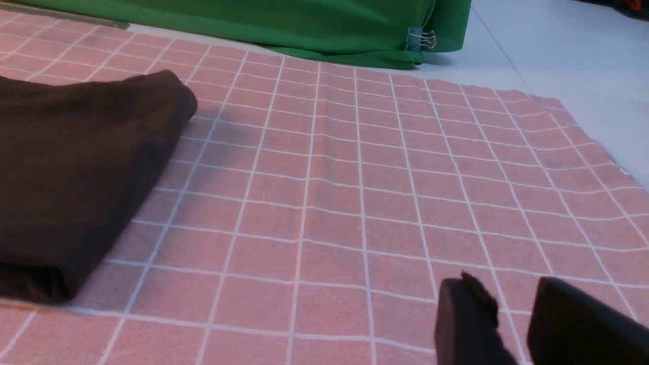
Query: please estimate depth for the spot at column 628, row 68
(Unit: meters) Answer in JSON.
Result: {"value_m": 0.810}
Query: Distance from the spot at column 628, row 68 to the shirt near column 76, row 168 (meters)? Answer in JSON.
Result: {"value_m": 0.872}
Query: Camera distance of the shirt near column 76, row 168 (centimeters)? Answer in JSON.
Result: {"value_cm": 32.9}
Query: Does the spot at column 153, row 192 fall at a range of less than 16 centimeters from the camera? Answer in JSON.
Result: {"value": false}
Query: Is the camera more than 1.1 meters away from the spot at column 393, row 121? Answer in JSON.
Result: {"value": false}
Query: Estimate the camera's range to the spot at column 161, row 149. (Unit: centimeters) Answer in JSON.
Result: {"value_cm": 36.3}
